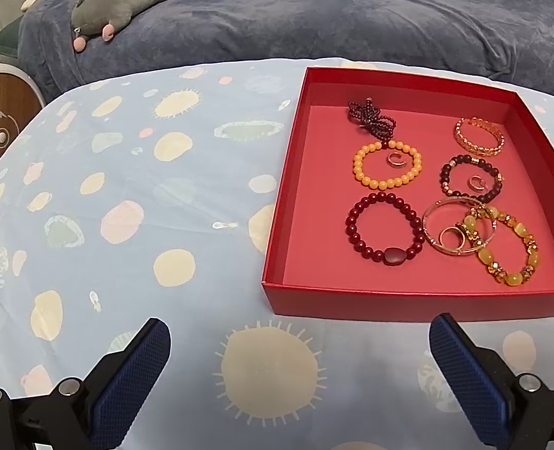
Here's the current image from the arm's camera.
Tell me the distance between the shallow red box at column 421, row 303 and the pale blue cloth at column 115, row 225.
~254 mm
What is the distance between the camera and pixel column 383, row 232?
~229 mm
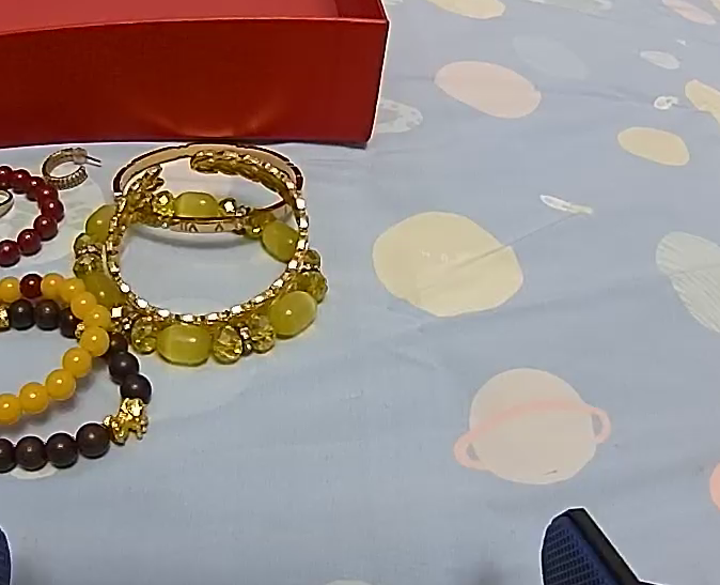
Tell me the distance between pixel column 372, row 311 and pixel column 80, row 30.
~129 mm
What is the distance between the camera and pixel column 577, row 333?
~191 mm
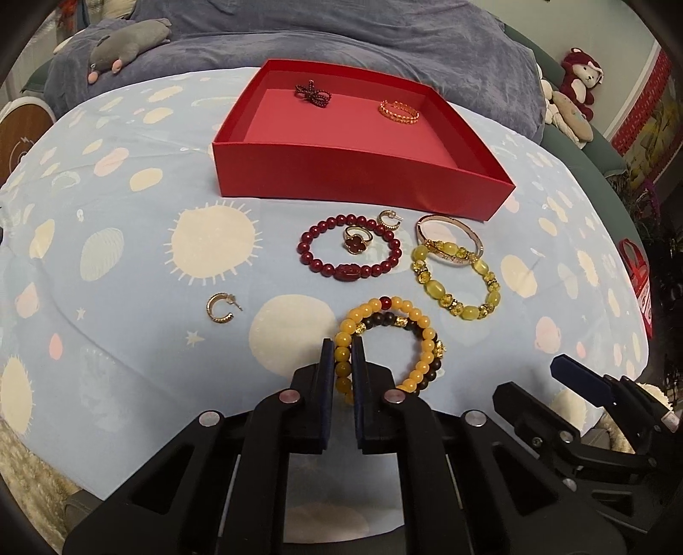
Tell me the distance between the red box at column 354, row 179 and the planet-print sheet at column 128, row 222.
~176 mm
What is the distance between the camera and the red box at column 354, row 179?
~175 mm
